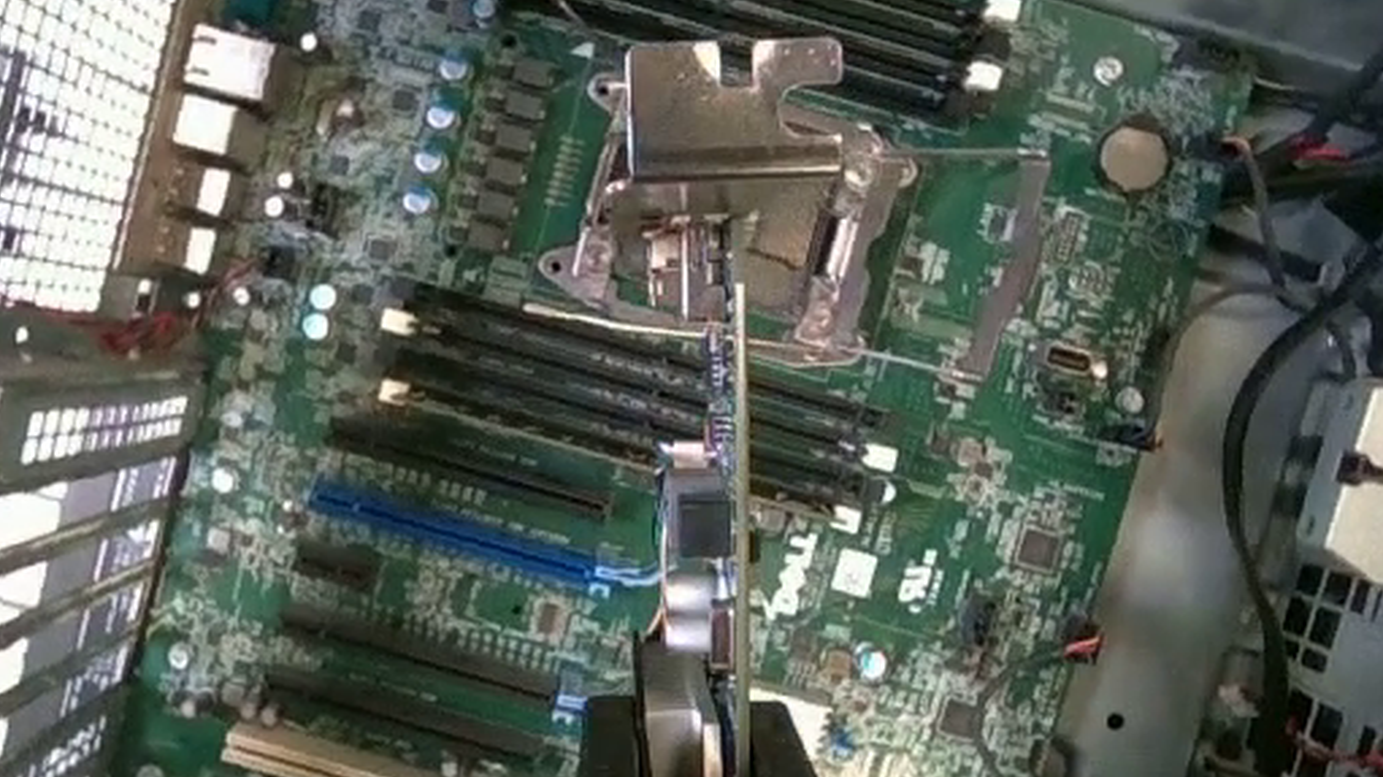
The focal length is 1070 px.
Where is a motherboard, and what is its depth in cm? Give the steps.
Pixel: (412, 548)
Edge pixels: (210, 302), (1128, 488)
Span in the image = sqrt((1128 - 210)**2 + (488 - 302)**2) = 937 px
Physical span ~ 28.9 cm
Distance = focal length * physical span / span in the image = 1070 * 28.9 / 937 = 33.0 cm
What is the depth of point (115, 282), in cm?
29.8
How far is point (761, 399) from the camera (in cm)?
32.4
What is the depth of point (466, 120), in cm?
32.5
